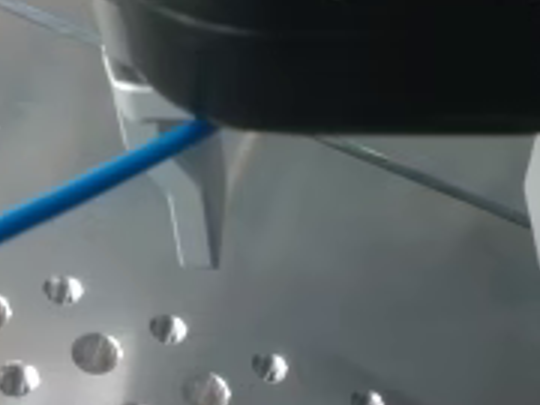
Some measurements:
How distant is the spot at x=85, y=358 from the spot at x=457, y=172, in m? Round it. 0.11 m
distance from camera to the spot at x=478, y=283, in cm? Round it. 20 cm
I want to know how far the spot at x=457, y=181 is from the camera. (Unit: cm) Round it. 23 cm
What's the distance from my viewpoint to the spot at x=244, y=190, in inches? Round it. 8 in
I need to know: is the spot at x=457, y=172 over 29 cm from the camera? Nope
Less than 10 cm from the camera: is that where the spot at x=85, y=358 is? Nope
